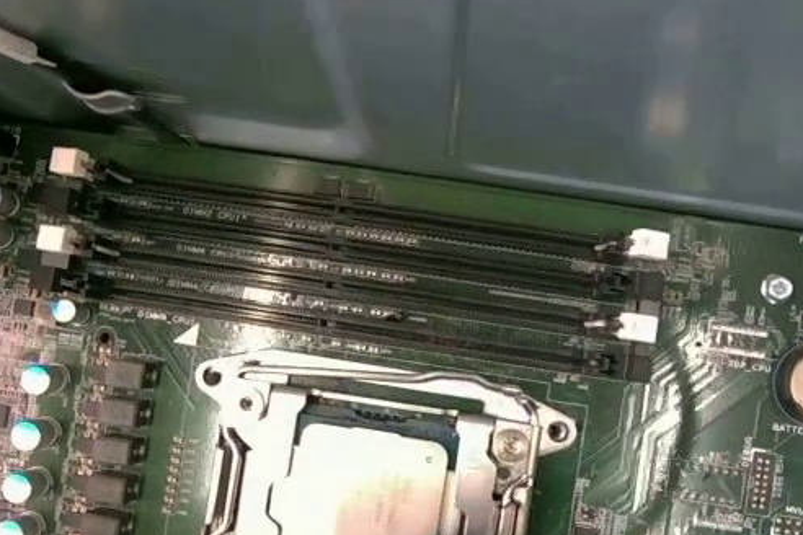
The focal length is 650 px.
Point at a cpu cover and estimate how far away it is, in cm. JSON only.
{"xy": [255, 436], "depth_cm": 17.2}
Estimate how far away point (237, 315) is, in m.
0.18
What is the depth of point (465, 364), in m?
0.17
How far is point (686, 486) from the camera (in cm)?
17.1
